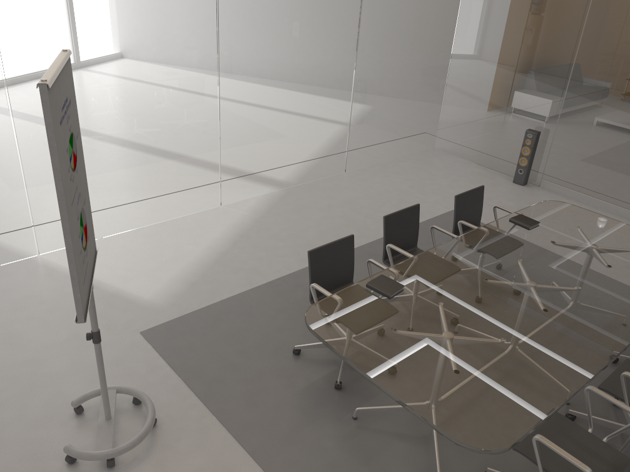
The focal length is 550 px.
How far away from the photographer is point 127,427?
10.7 ft

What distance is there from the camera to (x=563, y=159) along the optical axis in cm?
683

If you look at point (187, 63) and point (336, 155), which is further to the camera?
point (336, 155)

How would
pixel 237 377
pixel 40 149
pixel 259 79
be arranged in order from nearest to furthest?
pixel 237 377 → pixel 40 149 → pixel 259 79

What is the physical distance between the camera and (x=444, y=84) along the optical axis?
782cm

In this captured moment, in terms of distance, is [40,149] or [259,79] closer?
[40,149]

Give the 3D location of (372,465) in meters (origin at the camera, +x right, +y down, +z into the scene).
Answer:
(0.33, 1.30, 3.15)

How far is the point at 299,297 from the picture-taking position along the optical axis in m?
4.57

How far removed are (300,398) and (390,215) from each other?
153 cm

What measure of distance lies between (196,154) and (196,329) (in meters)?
2.11

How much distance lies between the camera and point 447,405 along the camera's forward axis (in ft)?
8.54

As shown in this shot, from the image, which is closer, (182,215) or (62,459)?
(62,459)

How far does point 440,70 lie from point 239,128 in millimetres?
3325

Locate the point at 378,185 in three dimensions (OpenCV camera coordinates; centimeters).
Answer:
(78, -63, 685)

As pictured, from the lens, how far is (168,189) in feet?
18.1

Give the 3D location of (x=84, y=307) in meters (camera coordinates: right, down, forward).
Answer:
(-1.04, 0.32, 2.50)

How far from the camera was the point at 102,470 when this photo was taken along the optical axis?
3.01 metres

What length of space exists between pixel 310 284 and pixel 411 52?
14.7ft

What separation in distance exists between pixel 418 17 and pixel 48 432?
19.9 feet

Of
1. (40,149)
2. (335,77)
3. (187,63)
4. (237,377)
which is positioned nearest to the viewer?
(237,377)

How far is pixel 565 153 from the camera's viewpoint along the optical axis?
6788 mm

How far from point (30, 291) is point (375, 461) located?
301 centimetres

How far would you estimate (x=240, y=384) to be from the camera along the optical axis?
12.0ft
